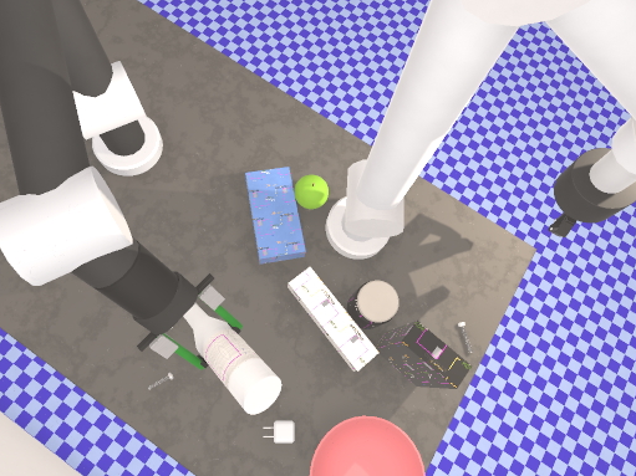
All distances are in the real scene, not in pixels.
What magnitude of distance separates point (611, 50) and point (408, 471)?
64.1 cm

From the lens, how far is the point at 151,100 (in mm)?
887

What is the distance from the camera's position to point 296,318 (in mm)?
795

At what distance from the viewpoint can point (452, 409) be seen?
0.782 m

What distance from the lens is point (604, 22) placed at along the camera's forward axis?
11.88 inches

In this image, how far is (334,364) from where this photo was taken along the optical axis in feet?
2.560

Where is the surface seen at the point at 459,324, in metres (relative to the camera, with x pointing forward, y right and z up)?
(0.815, 0.249, -0.153)

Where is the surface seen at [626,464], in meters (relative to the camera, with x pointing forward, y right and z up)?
(1.408, 0.920, -0.675)

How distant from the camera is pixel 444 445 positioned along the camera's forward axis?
136.4 centimetres

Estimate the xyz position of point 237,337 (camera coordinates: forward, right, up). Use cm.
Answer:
(66.6, -11.9, -14.5)

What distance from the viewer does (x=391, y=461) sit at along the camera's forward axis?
29.14 inches

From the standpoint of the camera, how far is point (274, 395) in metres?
0.626

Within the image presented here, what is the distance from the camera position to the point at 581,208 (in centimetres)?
59.5

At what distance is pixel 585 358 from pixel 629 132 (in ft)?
4.079

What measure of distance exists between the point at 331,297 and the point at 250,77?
0.487 meters

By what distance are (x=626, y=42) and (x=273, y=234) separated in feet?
1.881

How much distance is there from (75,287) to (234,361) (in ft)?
1.128
